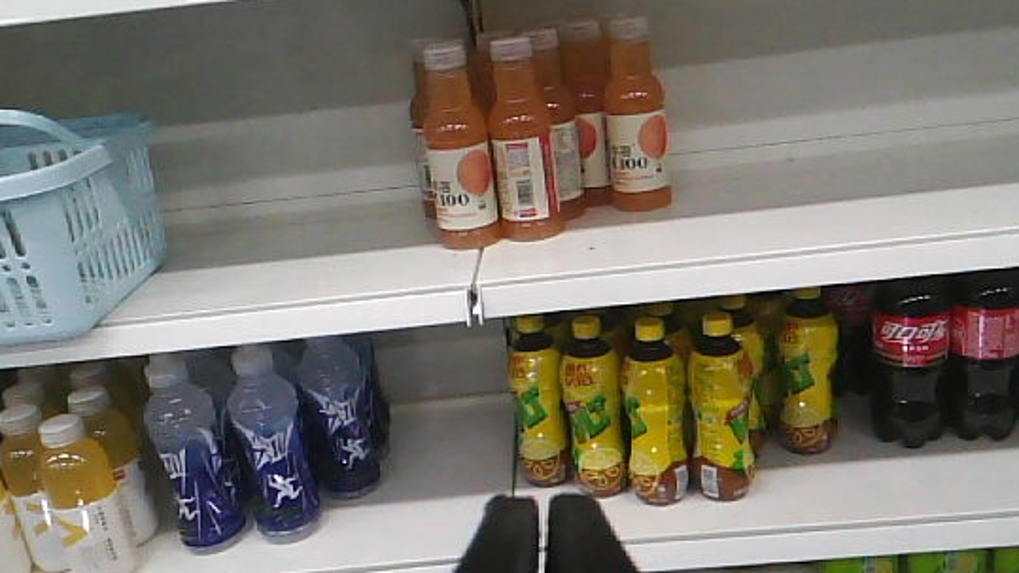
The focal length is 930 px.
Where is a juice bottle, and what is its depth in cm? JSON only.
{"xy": [634, 99], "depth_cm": 97.2}
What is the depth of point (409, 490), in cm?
110.4
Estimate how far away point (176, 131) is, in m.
1.15
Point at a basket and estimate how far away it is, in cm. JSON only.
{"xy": [50, 218], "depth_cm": 79.6}
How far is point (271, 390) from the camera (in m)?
0.98
